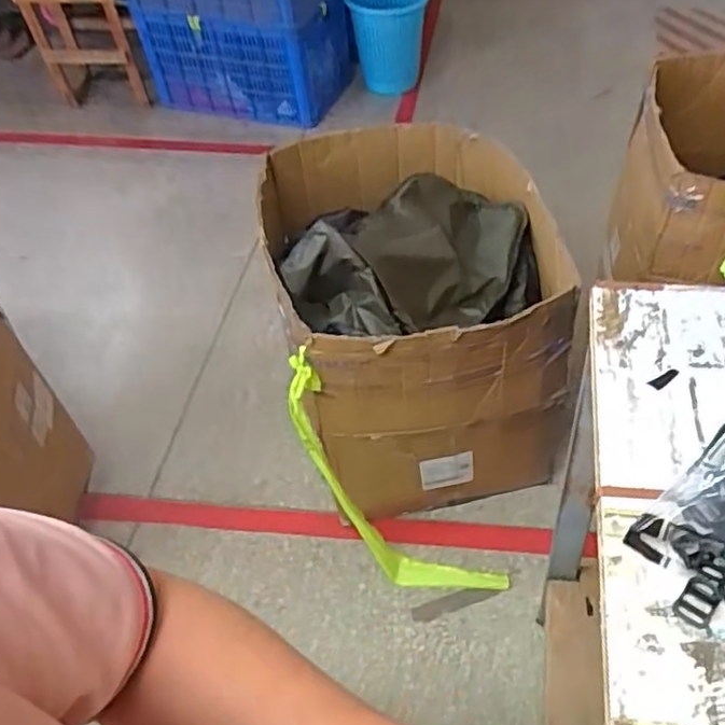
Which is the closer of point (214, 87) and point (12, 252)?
point (12, 252)

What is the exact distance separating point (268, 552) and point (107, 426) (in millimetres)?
752

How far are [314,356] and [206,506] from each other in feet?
1.82

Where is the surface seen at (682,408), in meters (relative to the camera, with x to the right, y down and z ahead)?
(0.292, 0.044, 0.595)

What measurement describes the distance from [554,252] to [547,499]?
1.607 ft

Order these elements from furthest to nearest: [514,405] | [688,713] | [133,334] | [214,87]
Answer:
[214,87], [133,334], [514,405], [688,713]

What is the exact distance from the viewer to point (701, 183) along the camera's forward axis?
109.9 cm

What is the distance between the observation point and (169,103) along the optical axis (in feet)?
8.13

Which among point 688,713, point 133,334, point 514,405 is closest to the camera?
point 688,713

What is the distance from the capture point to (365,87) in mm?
2464

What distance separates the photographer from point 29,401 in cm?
118.6

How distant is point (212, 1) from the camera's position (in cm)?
224.2

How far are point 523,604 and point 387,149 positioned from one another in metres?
0.90

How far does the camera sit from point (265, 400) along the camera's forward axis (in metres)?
1.67

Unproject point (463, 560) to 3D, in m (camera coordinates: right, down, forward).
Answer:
(0.203, 0.391, 1.292)

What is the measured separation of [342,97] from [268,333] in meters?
1.10

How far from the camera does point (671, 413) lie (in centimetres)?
59.4

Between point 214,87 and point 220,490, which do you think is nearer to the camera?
point 220,490

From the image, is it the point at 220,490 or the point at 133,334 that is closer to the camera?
the point at 220,490

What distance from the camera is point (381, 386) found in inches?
42.93

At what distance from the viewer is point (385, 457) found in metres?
1.22

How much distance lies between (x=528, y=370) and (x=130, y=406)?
1199 mm

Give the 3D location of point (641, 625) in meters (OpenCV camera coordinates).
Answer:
(0.204, 0.192, 0.459)
